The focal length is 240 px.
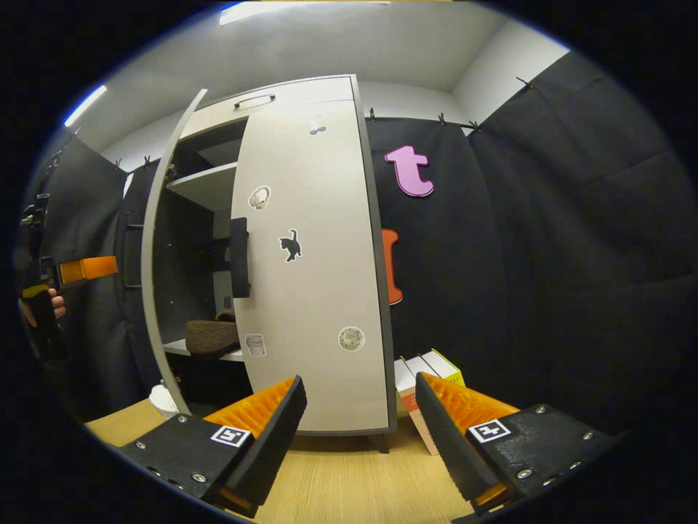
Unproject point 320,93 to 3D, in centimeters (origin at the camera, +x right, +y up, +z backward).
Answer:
(-8.0, 50.1, -45.1)

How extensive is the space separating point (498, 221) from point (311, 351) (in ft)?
3.193

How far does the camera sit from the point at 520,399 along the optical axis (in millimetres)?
621

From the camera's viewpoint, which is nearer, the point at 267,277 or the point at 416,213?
the point at 267,277

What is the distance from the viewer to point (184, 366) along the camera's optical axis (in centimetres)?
46.2

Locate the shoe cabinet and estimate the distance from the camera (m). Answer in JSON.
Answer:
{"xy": [209, 185], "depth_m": 0.529}

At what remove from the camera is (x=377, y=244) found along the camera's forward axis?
396 mm

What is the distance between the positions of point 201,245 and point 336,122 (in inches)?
23.35

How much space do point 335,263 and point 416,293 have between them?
561mm

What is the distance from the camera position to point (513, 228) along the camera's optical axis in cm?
79.3

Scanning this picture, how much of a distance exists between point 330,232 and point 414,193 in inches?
25.11

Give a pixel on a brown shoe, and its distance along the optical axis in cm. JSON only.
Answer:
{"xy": [211, 336], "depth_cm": 39.0}

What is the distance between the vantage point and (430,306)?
0.849m

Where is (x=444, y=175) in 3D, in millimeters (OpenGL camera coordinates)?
(423, 440, -909)

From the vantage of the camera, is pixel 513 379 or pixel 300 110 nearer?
pixel 300 110

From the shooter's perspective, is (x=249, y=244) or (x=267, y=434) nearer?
(x=267, y=434)

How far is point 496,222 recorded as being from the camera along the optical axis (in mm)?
884

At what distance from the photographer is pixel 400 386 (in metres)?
0.374

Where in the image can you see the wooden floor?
(340,480)

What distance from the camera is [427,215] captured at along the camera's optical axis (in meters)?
0.888
